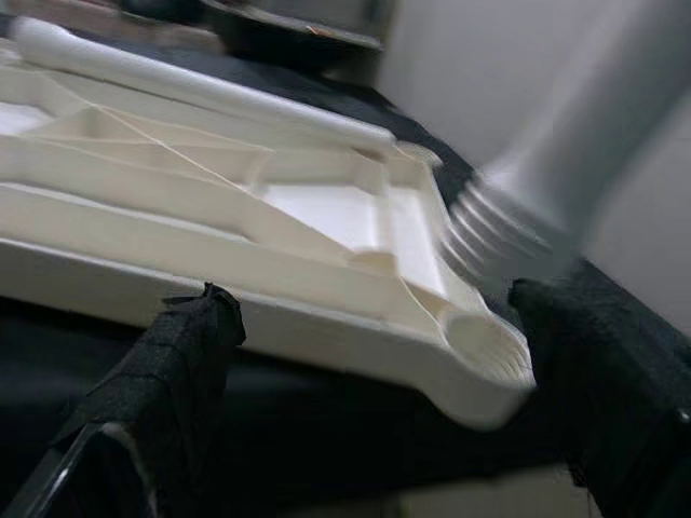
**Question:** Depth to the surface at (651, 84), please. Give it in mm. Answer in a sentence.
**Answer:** The surface at (651, 84) appears at a camera distance of 150 millimeters.

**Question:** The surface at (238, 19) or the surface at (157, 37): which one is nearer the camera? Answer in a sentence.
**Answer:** Of the two, the surface at (238, 19) and the surface at (157, 37), the one nearest the camera is the surface at (238, 19).

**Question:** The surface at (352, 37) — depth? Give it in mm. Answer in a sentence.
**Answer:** The surface at (352, 37) appears at a camera distance of 895 millimeters.

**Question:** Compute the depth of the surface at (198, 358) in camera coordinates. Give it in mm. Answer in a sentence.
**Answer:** The photo places the surface at (198, 358) at a depth of 77 millimeters.

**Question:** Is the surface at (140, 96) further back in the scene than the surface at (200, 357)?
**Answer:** yes

